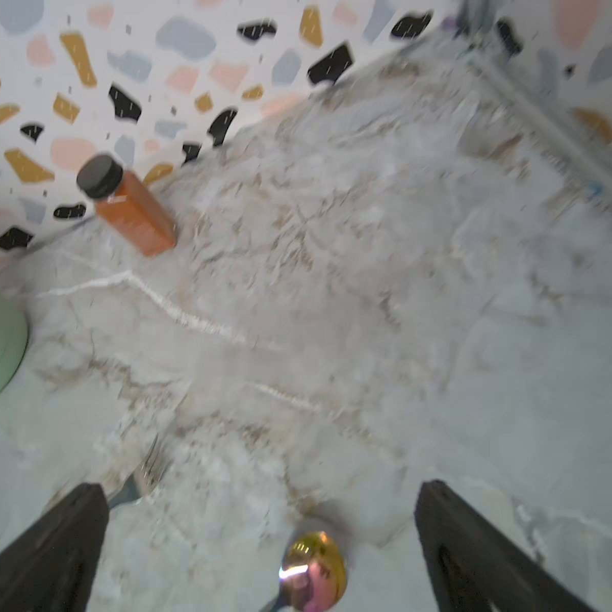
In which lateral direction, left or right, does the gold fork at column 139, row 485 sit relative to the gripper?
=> Left, judging by the image.
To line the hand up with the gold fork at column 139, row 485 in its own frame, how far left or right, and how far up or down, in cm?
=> It's 10.6 cm left and 16.8 cm down in the gripper's frame.
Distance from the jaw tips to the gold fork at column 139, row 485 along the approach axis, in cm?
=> 13.1 cm more.
